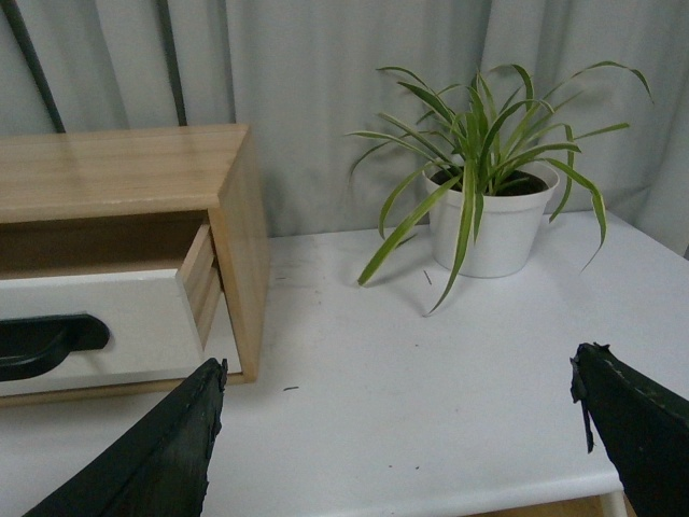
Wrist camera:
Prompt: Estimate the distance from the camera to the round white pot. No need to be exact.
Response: around 55 cm

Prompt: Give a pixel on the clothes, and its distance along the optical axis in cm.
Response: no clothes in this image

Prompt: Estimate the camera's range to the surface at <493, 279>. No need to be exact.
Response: around 60 cm

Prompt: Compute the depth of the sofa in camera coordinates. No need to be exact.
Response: not visible

